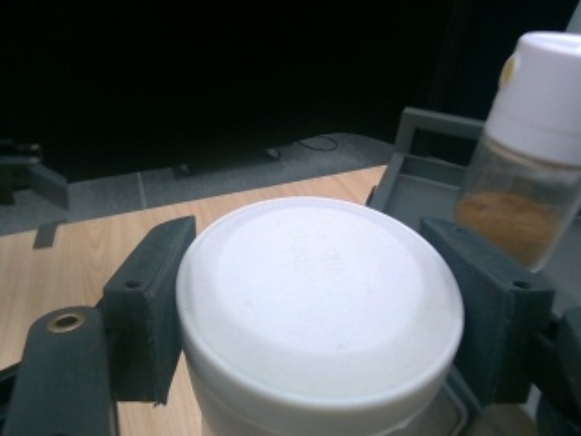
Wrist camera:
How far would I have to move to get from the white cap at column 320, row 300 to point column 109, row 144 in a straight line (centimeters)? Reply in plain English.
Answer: My estimate is 150 cm.
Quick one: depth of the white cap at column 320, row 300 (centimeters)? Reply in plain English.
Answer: It's about 8 cm away.
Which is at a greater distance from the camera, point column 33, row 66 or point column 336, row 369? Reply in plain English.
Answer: Looks like point column 33, row 66.
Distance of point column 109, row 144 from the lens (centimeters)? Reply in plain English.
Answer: 140 cm from the camera.
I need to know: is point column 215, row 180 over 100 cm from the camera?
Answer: Yes.
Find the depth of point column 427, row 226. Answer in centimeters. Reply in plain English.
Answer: 11 cm.
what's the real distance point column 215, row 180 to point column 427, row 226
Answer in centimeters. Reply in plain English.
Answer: Best guess: 160 cm.
